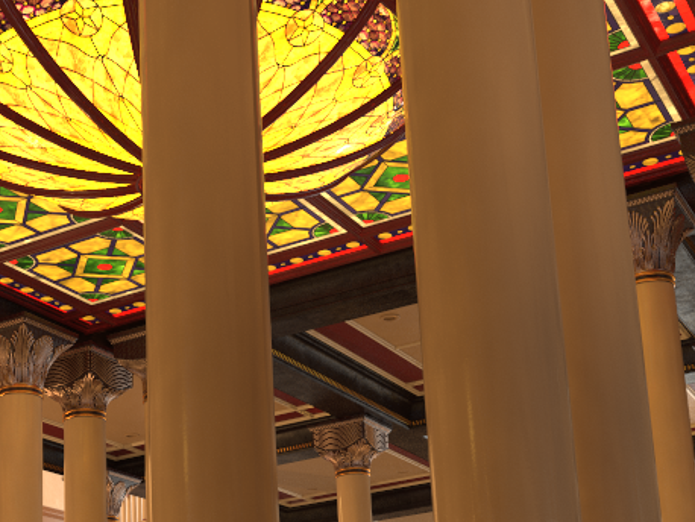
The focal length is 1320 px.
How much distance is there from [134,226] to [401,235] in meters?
2.01

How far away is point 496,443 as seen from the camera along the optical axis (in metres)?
3.04

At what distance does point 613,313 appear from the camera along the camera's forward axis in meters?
3.96

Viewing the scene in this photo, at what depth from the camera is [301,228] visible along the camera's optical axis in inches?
388

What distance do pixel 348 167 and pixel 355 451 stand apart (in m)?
5.63

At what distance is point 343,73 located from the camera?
7337 mm

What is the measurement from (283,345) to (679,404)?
4149 millimetres

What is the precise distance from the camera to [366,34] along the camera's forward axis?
7227 millimetres

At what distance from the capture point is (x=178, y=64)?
3.87 meters

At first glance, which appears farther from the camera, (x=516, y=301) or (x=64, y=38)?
(x=64, y=38)

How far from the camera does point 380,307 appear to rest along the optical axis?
10662 mm

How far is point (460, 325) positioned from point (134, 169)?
4675mm

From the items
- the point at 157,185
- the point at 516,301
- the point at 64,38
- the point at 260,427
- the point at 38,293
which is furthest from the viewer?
the point at 38,293

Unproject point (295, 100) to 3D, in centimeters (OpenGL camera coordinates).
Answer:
(-29, 83, -728)

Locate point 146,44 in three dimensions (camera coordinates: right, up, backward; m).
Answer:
(-0.59, 0.61, -3.98)

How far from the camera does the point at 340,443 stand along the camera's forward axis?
1342cm

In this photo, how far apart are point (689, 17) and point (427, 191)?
4799 millimetres

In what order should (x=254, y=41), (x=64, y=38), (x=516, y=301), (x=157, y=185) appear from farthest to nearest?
(x=64, y=38)
(x=254, y=41)
(x=157, y=185)
(x=516, y=301)

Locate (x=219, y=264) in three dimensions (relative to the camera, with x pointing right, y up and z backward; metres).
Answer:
(-0.35, -0.01, -3.63)

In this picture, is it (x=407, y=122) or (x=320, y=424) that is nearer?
(x=407, y=122)

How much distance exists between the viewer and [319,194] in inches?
370

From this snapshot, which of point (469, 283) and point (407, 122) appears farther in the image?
point (407, 122)

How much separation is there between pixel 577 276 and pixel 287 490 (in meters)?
14.0
